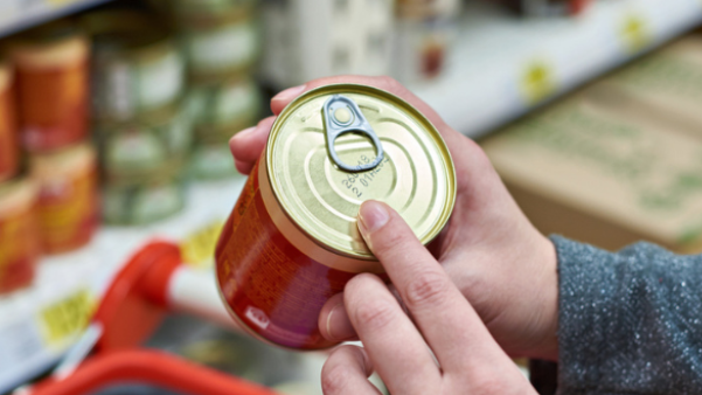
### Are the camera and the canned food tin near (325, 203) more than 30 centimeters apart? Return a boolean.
true

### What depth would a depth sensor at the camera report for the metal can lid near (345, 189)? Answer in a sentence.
From the viewpoint of this photo, the metal can lid near (345, 189) is 53.6 centimeters away.

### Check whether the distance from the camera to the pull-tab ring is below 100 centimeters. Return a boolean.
true

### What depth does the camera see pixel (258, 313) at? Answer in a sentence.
From the viewpoint of this photo, pixel (258, 313) is 55.8 centimeters away.

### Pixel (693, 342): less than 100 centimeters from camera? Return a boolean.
true

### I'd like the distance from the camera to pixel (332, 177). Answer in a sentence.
The photo places pixel (332, 177) at a depth of 53.7 centimeters.

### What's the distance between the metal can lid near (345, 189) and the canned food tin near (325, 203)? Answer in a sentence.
The metal can lid near (345, 189) and the canned food tin near (325, 203) are 1.1 centimeters apart.

